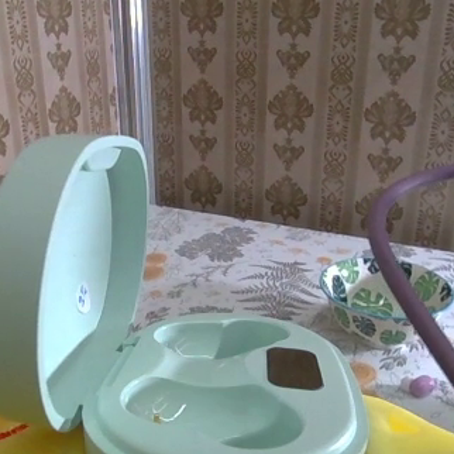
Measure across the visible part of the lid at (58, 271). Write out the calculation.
True span ≈ 3.7 cm
Endpoints: (34, 423), (81, 136)
Span in pixels = √((81 − 34)² + (423 − 136)²) = 291 px
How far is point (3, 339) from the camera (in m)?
0.062
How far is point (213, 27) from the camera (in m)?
0.803
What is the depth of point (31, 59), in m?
0.693
